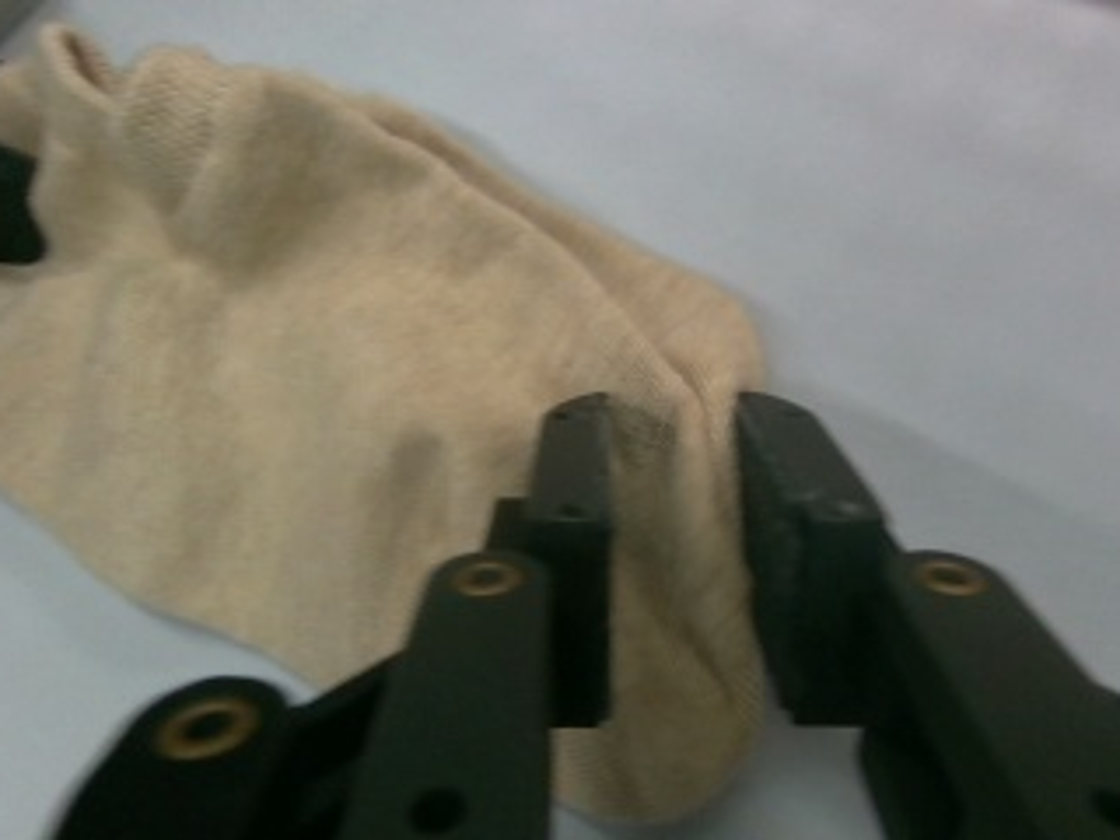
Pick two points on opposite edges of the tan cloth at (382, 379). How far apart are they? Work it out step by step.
Physical size: about 8.4 cm
Edge pixels: (256, 647), (484, 166)
Apparent size = sqrt((484 - 256)^2 + (647 - 166)^2) = 532 px
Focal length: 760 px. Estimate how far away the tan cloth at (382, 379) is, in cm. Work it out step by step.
Distance = focal length * physical size / apparent size = 760 * 8.4 / 532 = 12.0 cm
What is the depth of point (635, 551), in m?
0.096
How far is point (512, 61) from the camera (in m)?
0.149
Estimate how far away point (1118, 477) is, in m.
0.105
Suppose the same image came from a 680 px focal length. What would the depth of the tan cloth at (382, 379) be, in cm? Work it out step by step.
Distance = focal length * physical size / apparent size = 680 * 8.4 / 532 = 10.7 cm
